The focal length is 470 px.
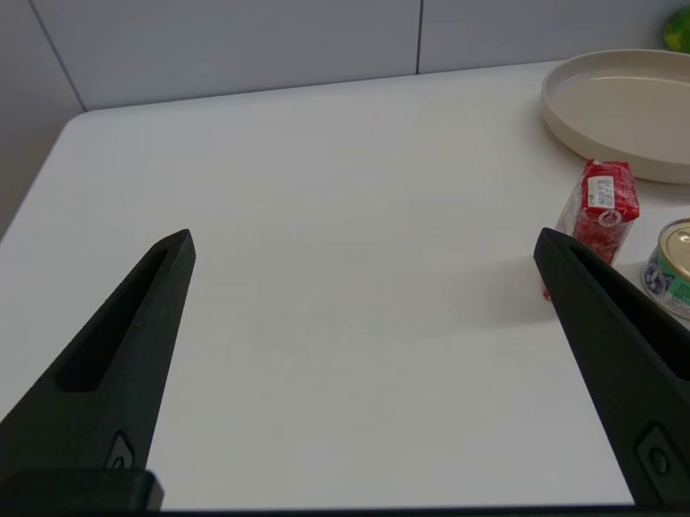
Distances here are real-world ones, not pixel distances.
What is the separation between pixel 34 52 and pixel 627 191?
586 millimetres

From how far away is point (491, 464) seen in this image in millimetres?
253

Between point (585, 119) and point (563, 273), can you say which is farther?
point (585, 119)

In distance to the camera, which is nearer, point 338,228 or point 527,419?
point 527,419

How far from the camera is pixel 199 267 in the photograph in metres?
0.367

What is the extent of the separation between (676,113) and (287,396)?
476 millimetres

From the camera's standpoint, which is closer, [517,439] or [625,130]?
[517,439]

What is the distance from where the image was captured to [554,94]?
49.1 cm

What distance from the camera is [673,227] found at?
32.3 centimetres

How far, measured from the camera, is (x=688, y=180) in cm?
38.5

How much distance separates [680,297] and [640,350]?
27.9 centimetres

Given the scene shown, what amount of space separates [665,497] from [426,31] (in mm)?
548

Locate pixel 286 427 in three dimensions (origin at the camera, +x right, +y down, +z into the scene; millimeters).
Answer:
(-35, 101, 273)

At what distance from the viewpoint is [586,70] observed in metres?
0.514

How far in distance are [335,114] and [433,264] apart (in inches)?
9.47

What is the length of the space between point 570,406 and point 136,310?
0.865ft

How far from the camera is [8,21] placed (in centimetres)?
47.7

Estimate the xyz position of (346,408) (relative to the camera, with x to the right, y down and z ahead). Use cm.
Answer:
(0.0, 9.1, 28.0)

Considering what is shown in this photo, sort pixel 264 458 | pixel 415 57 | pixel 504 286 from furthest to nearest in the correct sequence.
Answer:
pixel 415 57 → pixel 504 286 → pixel 264 458

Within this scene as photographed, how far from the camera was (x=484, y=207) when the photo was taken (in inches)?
15.68

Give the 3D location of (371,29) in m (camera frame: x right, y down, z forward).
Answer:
(0.029, -0.259, 0.524)

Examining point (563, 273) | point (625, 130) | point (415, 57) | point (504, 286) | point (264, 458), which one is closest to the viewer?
point (563, 273)

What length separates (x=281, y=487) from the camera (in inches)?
9.84
